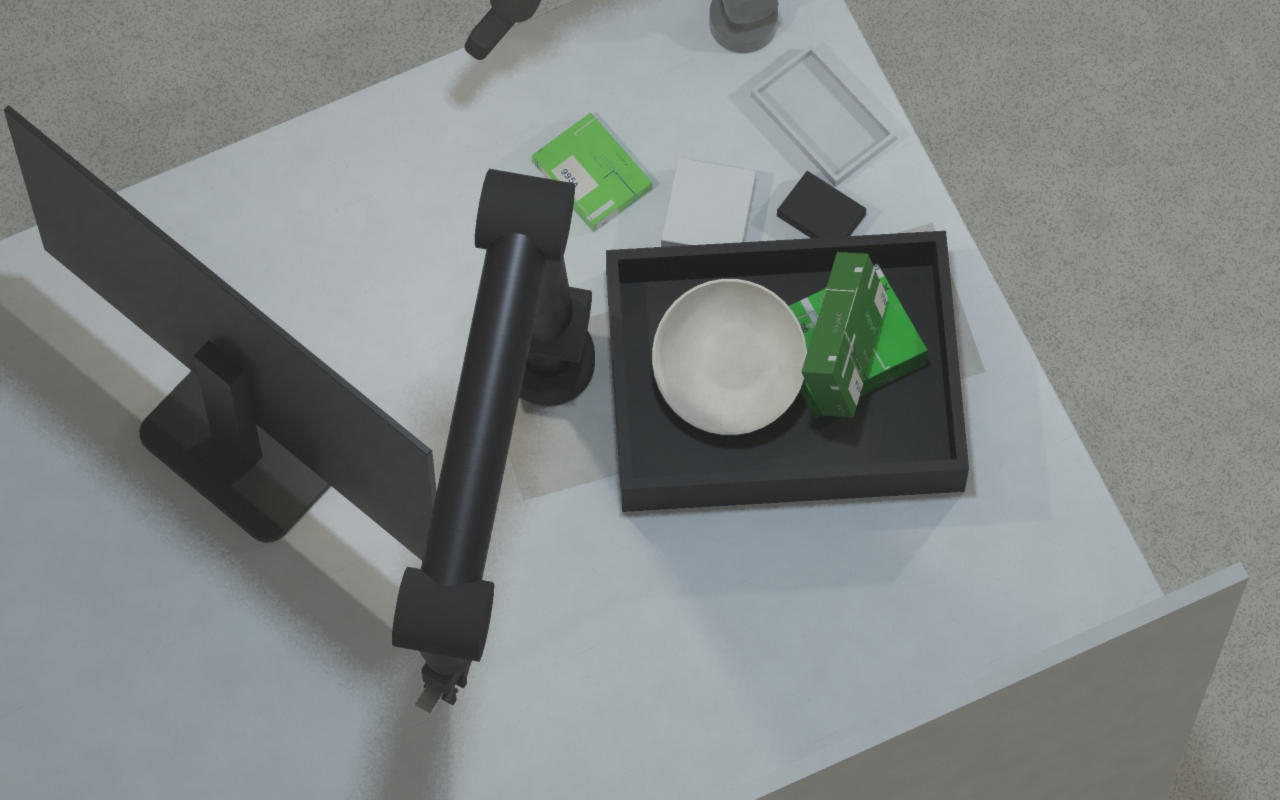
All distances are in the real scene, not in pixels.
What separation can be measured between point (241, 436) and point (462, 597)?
0.615m

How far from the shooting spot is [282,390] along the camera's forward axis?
5.088 meters

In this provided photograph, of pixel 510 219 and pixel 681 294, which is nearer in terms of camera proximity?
pixel 510 219

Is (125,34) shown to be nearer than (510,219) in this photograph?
No

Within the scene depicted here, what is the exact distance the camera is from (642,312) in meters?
5.456

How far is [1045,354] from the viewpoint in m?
6.325

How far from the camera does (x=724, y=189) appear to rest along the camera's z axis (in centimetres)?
548.5

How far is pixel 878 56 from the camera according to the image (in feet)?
21.299

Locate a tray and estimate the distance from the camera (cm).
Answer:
[823,115], 555.2 cm

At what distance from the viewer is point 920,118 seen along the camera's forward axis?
6.457 m

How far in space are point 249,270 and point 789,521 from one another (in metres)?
0.711

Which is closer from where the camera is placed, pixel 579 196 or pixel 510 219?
pixel 510 219

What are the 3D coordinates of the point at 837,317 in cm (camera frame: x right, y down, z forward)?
(22.6, -9.5, 528.9)

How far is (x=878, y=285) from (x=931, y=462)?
0.220 m

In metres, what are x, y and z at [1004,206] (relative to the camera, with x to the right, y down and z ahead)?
(0.506, -0.269, 6.407)

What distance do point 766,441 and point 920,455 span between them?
0.592 ft

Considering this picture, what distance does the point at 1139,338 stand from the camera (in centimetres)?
633.5

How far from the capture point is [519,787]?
5243 mm
